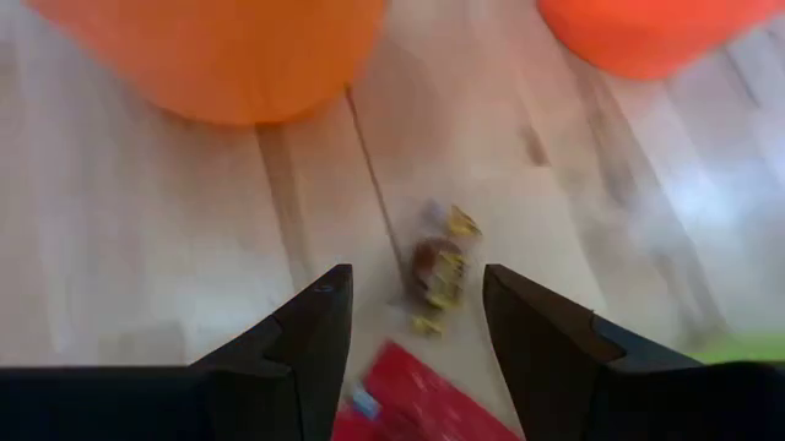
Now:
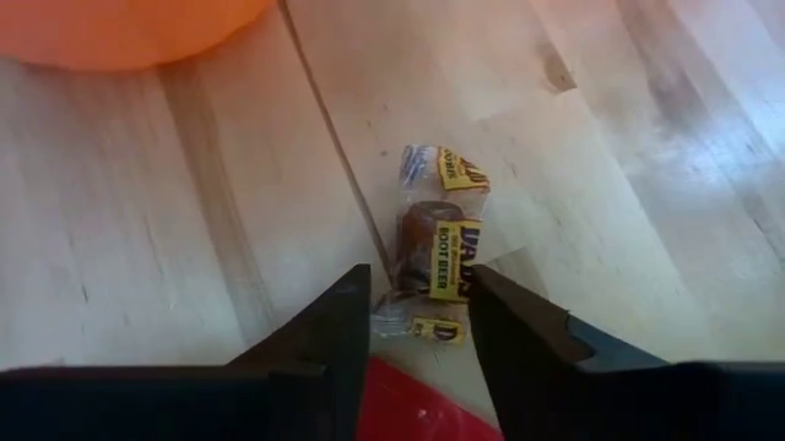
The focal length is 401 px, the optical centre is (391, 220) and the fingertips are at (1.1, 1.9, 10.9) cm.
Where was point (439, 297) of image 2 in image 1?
[437, 304]
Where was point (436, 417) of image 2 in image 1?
[432, 389]
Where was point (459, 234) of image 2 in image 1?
[454, 263]
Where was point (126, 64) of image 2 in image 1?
[233, 120]
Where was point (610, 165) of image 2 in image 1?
[567, 225]
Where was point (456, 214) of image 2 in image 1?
[455, 249]
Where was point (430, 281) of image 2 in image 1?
[431, 293]
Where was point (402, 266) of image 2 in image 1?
[417, 281]
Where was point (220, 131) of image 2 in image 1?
[296, 175]
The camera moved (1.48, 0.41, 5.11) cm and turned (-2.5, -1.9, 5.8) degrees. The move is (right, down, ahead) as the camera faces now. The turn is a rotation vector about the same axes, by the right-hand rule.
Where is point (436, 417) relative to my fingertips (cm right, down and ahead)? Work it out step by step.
Match in image 1: (432, 389)
Lens distortion: small
Without the rotation = (432, 389) rotated by (2.5, 1.9, -5.8) degrees = (460, 364)
Shift in y = 364 − 417 = -53 px
Pixels from centre = 364 − 220 = 144 px
Depth = (focal length × move down − pixels from centre × move ahead) / shift = (401 × 0.41 − 144 × 5.11) / (-53) = (164.41 − 735.84) / (-53) = -571.43 / (-53) = 10.8 cm
Right of the camera = (x − centre x) × depth / focal length = (436 − 391) × 10.8 / 401 = 1.2 cm
Down from the camera = (y − centre y) × depth / focal length = (417 − 220) × 10.8 / 401 = 5.3 cm
From the fingertips = (right, down, depth) − fingertips = (1.2, 5.3, 10.8) − (1.1, 1.9, 10.9) = (0.1, 3.4, -0.1) cm
Would closing now pinch that exact spot? no
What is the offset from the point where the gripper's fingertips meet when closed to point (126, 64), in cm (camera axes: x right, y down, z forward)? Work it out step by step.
Match in image 1: (233, 120)
Lens distortion: small
Without the rotation = (233, 120) rotated by (2.5, 1.9, -5.8) degrees = (236, 119)
Shift in x = 236 − 126 = 110 px
Pixels from centre = 236 − 391 = -155 px
Depth = (focal length × move right − pixels from centre × move ahead) / shift = (401 × 1.48 − (-155) × 5.11) / 110 = (593.48 − (-792.05)) / 110 = 1385.53 / 110 = 12.6 cm
Right of the camera = (x − centre x) × depth / focal length = (126 − 391) × 12.6 / 401 = -8.3 cm
Down from the camera = (y − centre y) × depth / focal length = (64 − 220) × 12.6 / 401 = -4.9 cm
From the fingertips = (right, down, depth) − fingertips = (-8.3, -4.9, 12.6) − (1.1, 1.9, 10.9) = (-9.4, -6.8, 1.7) cm
Would closing now pinch that exact spot? no
